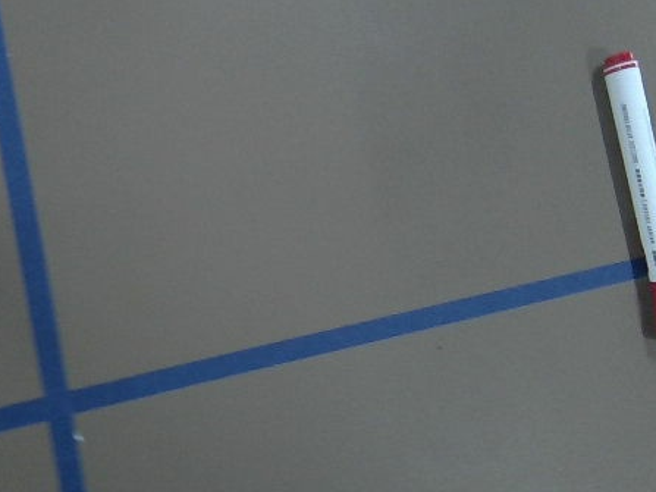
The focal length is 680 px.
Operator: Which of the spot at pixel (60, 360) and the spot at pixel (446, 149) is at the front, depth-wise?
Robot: Of the spot at pixel (446, 149) and the spot at pixel (60, 360), the one nearer the lens is the spot at pixel (60, 360).
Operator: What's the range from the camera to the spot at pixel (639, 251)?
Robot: The spot at pixel (639, 251) appears at a camera distance of 35.8 centimeters.
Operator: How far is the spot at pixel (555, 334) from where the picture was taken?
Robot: The distance from the camera to the spot at pixel (555, 334) comes out to 34.0 centimeters.
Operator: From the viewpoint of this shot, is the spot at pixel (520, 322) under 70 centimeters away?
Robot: Yes
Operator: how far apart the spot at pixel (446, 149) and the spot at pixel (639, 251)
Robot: The real-world distance between the spot at pixel (446, 149) and the spot at pixel (639, 251) is approximately 11.5 centimeters.
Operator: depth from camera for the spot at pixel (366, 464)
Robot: From the viewpoint of this photo, the spot at pixel (366, 464) is 30.8 centimeters away.
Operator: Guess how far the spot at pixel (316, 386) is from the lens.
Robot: The distance from the camera to the spot at pixel (316, 386) is 30.4 centimeters.
